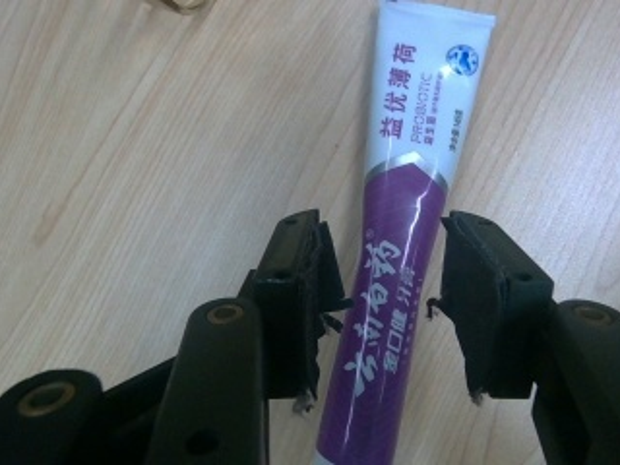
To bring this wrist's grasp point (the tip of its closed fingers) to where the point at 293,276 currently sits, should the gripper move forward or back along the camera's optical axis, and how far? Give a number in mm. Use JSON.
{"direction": "back", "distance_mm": 34}

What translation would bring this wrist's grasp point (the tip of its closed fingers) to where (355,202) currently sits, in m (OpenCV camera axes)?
(0.000, -0.015, 0.064)

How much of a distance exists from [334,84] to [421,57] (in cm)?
3.9

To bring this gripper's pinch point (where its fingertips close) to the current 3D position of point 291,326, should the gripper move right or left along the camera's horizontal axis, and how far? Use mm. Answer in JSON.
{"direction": "left", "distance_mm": 22}

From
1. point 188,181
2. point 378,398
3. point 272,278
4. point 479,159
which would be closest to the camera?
point 272,278

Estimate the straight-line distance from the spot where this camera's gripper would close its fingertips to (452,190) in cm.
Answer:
6.9

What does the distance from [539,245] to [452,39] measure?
0.282ft

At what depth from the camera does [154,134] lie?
0.194 metres

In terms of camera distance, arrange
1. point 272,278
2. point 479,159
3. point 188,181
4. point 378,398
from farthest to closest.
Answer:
point 188,181, point 479,159, point 378,398, point 272,278

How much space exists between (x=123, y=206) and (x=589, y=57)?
20.6 centimetres

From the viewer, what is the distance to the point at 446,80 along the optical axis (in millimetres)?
153

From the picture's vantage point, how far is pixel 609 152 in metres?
0.153

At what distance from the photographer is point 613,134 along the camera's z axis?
0.152m

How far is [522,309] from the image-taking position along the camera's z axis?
70mm

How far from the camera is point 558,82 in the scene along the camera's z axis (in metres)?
0.157

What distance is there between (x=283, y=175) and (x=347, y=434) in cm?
10.4

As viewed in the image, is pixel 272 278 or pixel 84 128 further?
pixel 84 128

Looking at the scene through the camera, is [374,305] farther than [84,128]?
No

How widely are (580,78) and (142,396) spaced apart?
0.592ft

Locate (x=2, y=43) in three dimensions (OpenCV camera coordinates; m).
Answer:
(-0.145, -0.090, 0.212)

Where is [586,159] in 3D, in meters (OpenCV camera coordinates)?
(0.107, -0.028, 0.154)

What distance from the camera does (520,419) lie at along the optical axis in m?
0.158

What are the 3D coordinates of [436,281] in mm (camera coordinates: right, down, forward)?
(51, 20, 166)

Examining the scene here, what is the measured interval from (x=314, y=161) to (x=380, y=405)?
99 mm

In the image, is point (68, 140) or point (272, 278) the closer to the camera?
point (272, 278)

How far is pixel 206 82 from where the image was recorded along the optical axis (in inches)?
7.46

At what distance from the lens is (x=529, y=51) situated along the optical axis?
160mm
